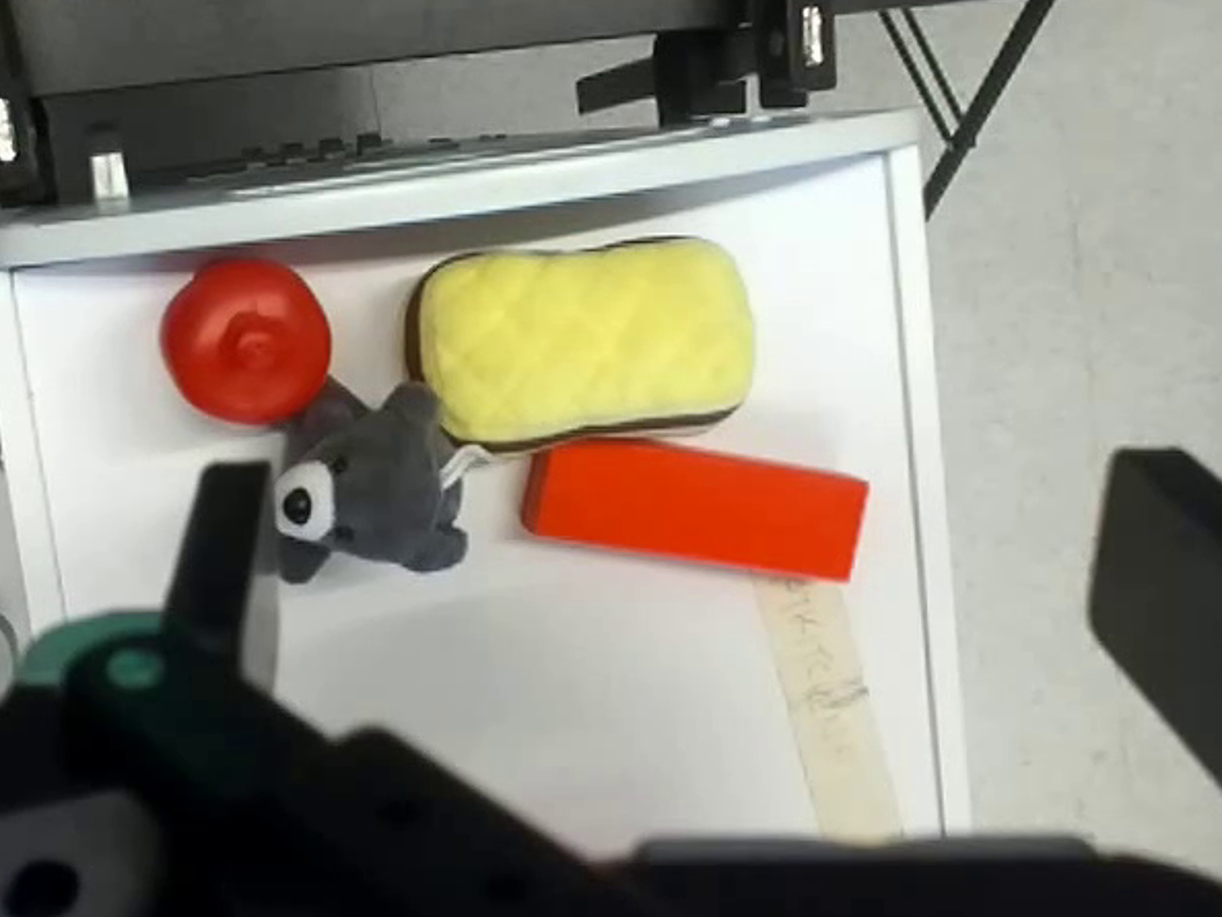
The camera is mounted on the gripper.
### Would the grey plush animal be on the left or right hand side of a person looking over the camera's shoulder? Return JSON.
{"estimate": "left"}

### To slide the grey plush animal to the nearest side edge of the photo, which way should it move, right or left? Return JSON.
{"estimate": "left"}

